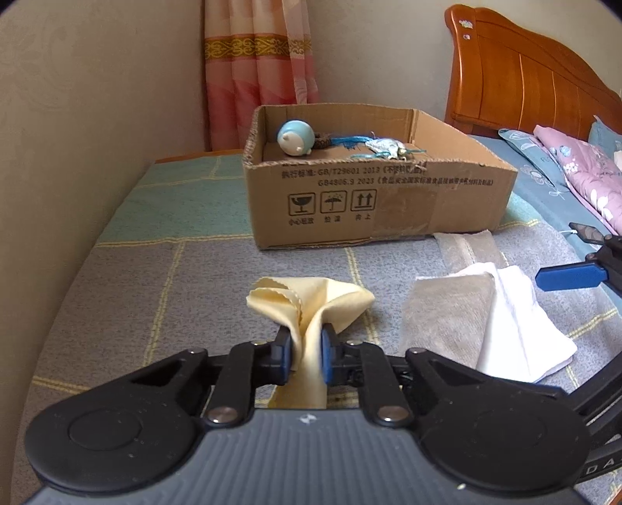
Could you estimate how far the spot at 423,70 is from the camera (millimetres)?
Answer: 977 mm.
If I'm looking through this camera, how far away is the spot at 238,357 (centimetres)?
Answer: 9.0 cm.
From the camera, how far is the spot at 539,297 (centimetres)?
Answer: 19.7 cm.
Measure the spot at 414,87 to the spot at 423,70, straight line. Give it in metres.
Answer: 0.092 m.
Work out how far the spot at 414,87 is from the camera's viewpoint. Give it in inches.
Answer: 40.6 in.
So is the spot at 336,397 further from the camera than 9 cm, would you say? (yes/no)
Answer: Yes.
